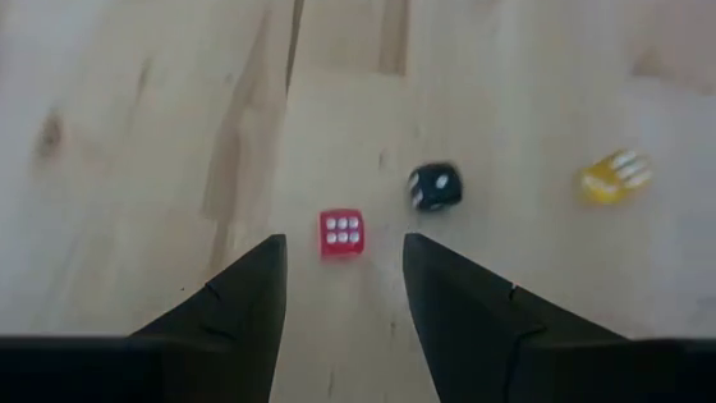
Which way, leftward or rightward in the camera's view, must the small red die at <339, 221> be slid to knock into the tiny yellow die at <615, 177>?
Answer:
Rightward
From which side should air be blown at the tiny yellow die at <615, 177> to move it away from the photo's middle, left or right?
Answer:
Left
